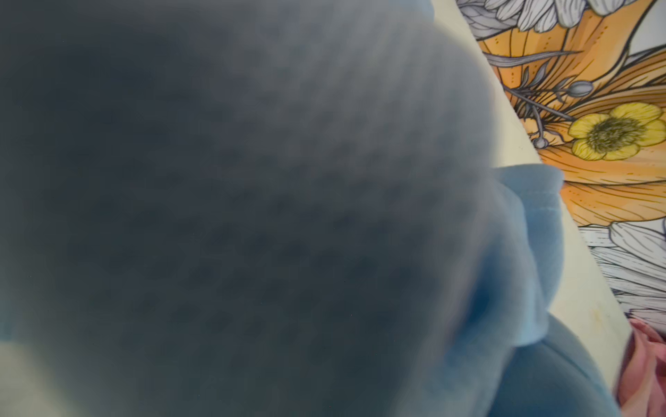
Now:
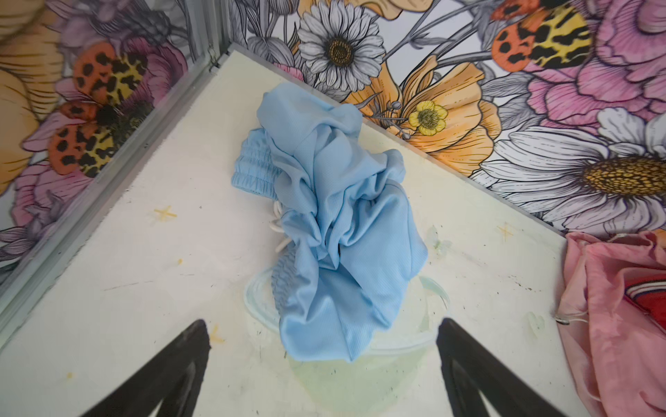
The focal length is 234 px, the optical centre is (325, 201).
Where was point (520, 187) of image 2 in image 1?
[635, 264]
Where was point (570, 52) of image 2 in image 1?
out of view
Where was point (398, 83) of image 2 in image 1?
[632, 50]
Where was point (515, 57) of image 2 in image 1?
out of view
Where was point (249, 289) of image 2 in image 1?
out of view
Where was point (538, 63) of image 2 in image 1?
out of view
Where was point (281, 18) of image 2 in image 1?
out of view
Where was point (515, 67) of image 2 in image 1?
out of view
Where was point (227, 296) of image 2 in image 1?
out of view
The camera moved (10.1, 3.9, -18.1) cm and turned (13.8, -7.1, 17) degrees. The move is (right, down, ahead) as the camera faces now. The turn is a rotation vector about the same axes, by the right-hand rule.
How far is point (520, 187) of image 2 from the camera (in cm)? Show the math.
Match in image 1: (635, 264)
Lens distortion: small
With the camera's turn undone = (635, 264) rotated by (-13.8, 7.1, -17) degrees = (770, 220)
Parallax in x = 770 - 520 = 250 px
Pixels from centre = 770 - 325 = 445 px
Depth = (focal length * move right - pixels from centre * move ahead) / parallax = (234 * 10.1 - 445 * (-18.1)) / 250 = (2363.4 - (-8054.5)) / 250 = 10417.9 / 250 = 41.7 cm
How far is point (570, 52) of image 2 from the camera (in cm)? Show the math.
Match in image 1: out of view, so can't triangulate
Depth ≈ 25.1 cm
